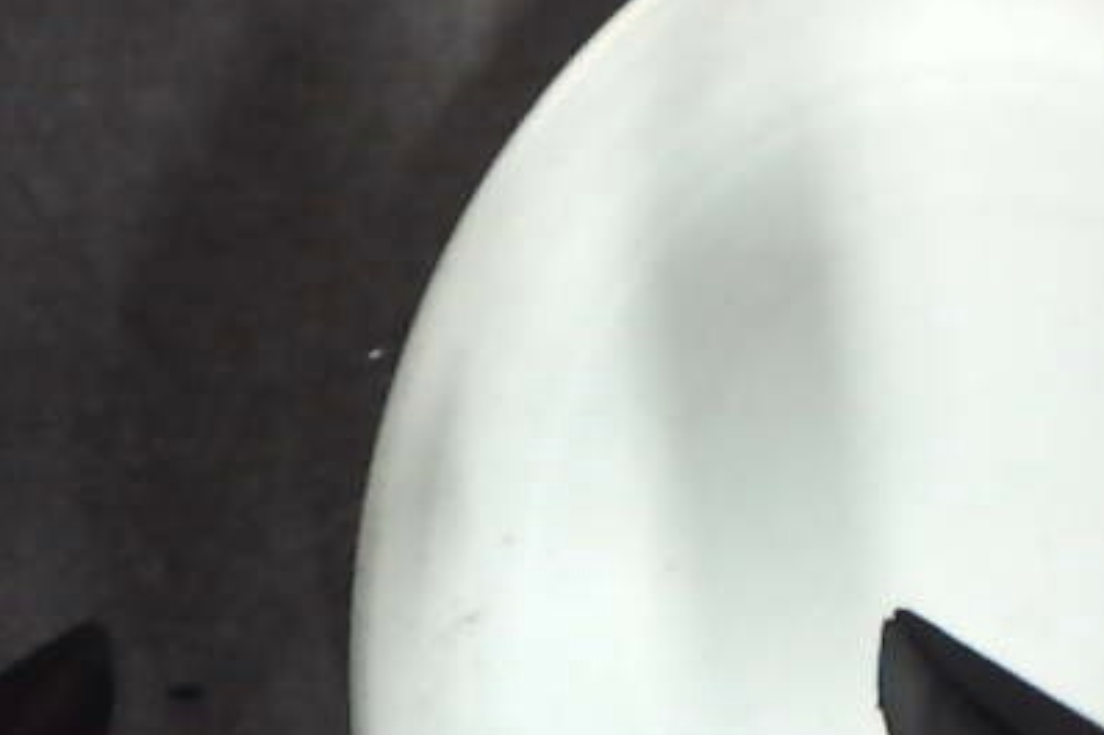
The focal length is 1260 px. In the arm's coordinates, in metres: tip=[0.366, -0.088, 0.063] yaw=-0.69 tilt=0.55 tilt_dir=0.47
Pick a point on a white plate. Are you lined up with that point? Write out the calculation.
White plate: pixel (897, 378)
Spot straight below the gripper: (463, 635)
Error right in the image ≈ 0.065 m
Error up in the image ≈ 0.033 m
Image right, in the arm's axes = (cos(yaw), sin(yaw)) = (cos(-0.69), sin(-0.69)) = (0.771, -0.637)
Image up, in the arm's axes = (-sin(yaw), cos(yaw)) = (0.637, 0.771)
Move = error right × image right + error up × image up = 0.065 × (0.771, -0.637) + 0.033 × (0.637, 0.771) = (0.071, -0.016) m
Goal = tip + move = (0.366, -0.088) + (0.071, -0.016) = (0.437, -0.104) m
Length of the move = √(0.071² + (-0.016)²) = 0.073 m
Lined up (within 0.02 m)? 0.073 ≥ 0.02, so no
